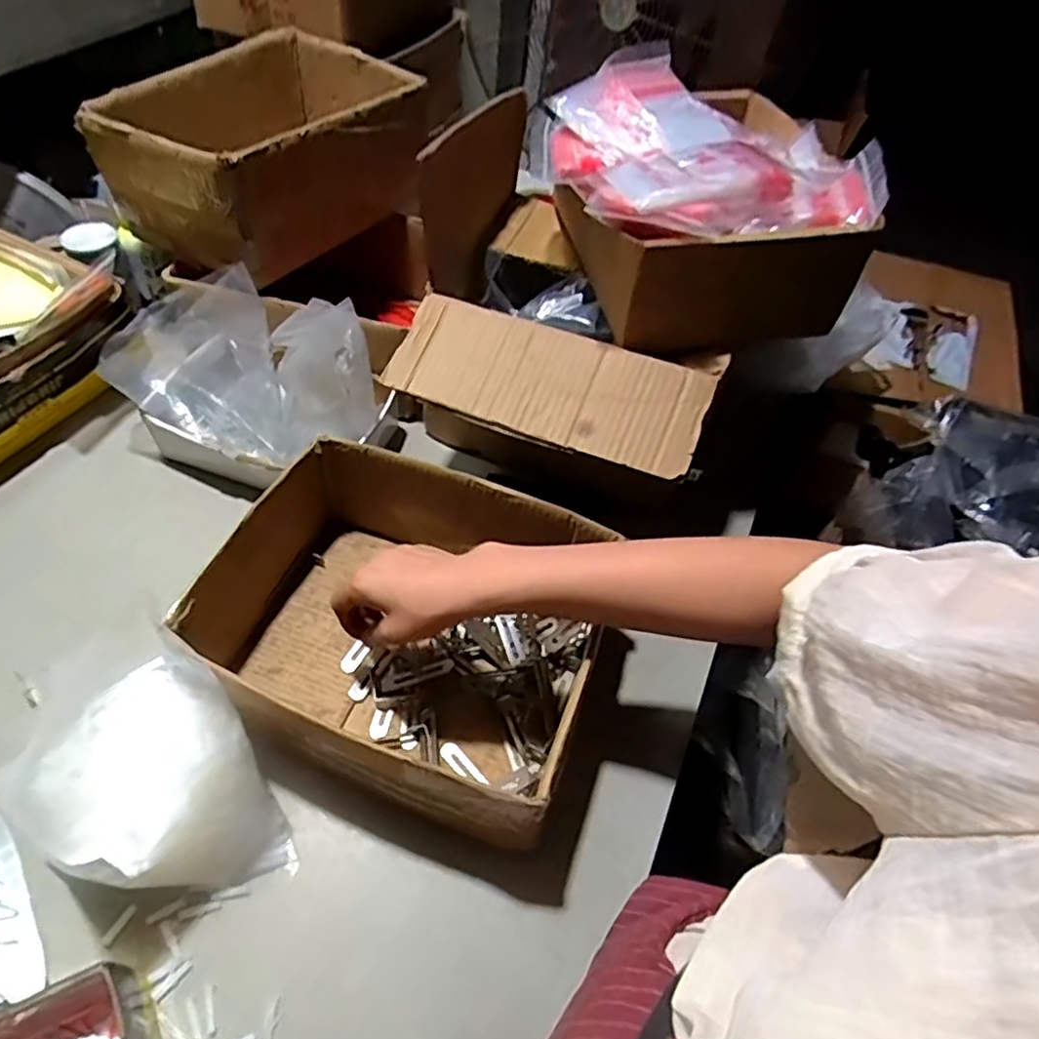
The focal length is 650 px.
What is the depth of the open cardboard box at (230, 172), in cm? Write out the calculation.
Opposite edges: (130, 220), (419, 75)
True size: about 39.2 cm
Apparent size = sqrt((419 - 130)^2 + (220 - 75)^2) = 323 px
Distance from the camera = focal length * true size / apparent size = 650 * 39.2 / 323 = 78.9 cm
